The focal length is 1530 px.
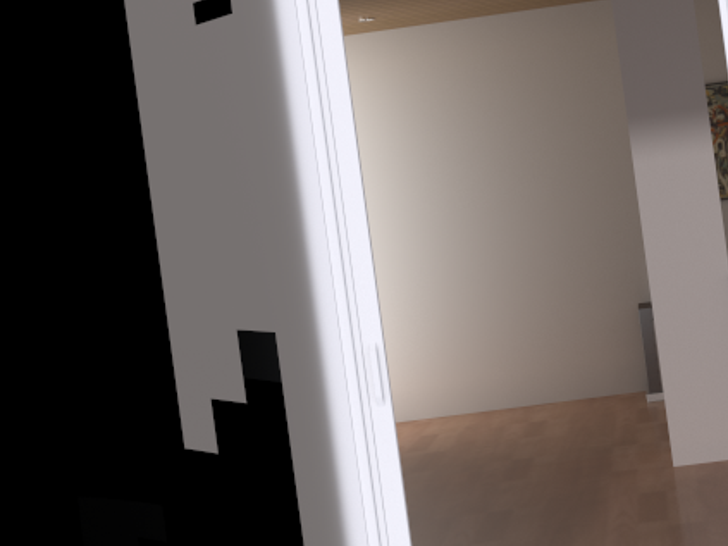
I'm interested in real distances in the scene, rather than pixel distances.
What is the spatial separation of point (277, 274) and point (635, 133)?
3620 mm

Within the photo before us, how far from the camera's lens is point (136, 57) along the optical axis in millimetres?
4248

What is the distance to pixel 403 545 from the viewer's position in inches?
166

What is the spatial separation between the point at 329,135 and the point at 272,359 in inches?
24.7

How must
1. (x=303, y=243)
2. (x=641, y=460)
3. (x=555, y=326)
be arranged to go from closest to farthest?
1. (x=303, y=243)
2. (x=641, y=460)
3. (x=555, y=326)

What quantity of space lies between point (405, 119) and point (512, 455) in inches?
116

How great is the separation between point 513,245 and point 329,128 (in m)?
6.39

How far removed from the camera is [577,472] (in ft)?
25.3

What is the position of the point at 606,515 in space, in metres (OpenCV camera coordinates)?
(1.05, 1.05, 6.58)

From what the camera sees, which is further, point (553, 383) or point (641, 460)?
point (553, 383)

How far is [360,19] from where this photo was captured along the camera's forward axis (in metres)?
9.82

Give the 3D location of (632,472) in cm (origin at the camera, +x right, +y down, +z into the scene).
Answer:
(132, 99, 747)

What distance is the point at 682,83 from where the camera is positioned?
735 cm

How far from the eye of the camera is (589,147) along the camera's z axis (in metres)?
10.4

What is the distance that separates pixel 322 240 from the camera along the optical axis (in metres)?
4.19

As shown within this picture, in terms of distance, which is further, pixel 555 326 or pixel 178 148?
pixel 555 326

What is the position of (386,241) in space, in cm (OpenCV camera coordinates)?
(16, -21, 1063)

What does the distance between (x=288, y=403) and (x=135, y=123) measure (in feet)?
2.86

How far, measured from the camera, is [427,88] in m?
10.5

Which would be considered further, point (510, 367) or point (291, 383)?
point (510, 367)

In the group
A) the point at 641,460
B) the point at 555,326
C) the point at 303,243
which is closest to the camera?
the point at 303,243

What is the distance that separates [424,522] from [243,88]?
3355 mm

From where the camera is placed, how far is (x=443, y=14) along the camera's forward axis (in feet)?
33.1
